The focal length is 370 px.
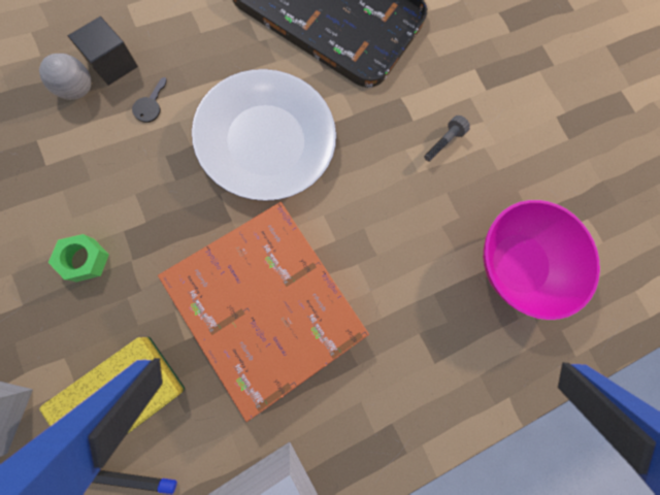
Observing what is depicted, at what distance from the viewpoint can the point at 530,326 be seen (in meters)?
0.401

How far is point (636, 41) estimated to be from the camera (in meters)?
0.494

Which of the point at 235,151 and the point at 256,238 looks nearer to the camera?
the point at 256,238

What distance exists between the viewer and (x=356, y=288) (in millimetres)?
390

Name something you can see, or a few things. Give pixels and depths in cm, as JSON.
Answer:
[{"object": "key", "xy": [149, 105], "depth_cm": 40.2}, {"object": "nut", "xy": [68, 253], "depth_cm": 35.8}, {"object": "plate", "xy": [263, 134], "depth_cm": 40.8}, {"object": "pencil", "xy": [135, 482], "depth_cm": 32.5}, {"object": "bowl", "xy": [541, 260], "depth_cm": 41.3}, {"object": "box", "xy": [263, 309], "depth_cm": 34.6}]

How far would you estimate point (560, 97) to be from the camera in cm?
46.3

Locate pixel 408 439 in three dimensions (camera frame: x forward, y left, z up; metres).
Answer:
(0.365, -0.077, -0.188)

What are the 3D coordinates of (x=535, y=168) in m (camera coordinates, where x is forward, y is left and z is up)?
(0.440, -0.242, 0.093)

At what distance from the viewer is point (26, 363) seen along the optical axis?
0.344 m

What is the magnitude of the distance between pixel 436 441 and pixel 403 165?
29.0cm

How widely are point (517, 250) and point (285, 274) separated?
25.7cm

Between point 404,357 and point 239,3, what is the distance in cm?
43.5

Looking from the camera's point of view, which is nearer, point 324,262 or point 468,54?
point 324,262

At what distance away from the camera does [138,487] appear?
325 mm

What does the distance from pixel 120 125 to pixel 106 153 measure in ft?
0.111

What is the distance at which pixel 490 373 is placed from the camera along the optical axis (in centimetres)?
38.6

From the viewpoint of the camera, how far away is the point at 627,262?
428mm

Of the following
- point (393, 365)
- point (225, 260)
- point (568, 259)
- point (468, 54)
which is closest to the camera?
point (225, 260)
